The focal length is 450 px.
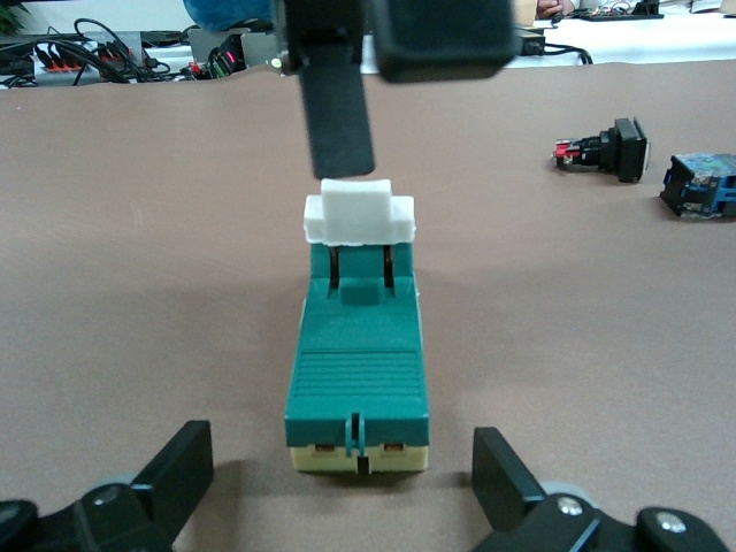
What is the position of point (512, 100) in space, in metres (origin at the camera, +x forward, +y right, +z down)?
(0.516, 0.164, -0.210)

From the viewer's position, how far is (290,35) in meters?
0.150

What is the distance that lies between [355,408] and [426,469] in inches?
1.40

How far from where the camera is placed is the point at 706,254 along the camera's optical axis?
9.65 inches

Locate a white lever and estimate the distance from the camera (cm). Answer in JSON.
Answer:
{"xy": [358, 216], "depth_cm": 17.6}

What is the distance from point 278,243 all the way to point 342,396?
0.152 meters

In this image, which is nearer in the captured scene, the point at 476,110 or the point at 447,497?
the point at 447,497

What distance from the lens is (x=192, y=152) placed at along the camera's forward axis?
0.404 metres

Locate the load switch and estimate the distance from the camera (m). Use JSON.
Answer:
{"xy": [358, 374], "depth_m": 0.144}

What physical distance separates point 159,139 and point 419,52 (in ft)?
1.326

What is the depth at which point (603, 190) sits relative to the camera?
317 mm

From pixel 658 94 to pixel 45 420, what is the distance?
0.638m

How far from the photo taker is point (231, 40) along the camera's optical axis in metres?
0.736

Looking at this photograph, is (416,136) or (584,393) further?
(416,136)

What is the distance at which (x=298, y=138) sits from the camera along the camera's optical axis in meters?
0.427

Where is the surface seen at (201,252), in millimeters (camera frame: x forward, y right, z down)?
(263, -100, -17)

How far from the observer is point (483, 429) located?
14.5 cm

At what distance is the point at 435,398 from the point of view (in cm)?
17.1

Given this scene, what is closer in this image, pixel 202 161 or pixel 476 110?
pixel 202 161
